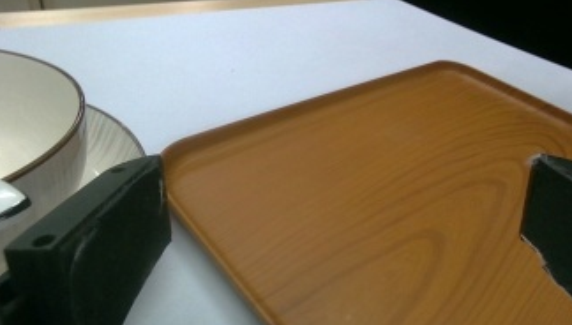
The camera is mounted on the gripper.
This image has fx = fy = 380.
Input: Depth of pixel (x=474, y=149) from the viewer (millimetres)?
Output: Looks like 302 millimeters.
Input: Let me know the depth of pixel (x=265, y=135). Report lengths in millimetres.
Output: It's about 271 millimeters away.
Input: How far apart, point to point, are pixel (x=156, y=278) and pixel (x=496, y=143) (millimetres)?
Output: My estimate is 283 millimeters.
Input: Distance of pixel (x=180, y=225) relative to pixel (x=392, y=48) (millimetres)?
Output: Somewhere around 368 millimeters.
